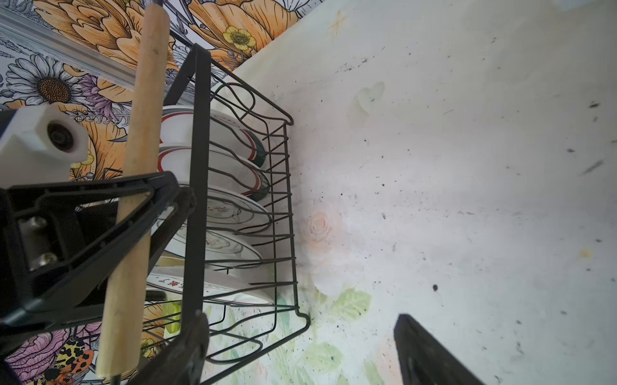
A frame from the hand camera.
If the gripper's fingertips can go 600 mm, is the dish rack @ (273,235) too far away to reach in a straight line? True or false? False
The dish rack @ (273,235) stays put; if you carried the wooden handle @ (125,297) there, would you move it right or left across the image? Right
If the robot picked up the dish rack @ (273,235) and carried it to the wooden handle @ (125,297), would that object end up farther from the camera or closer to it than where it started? Closer
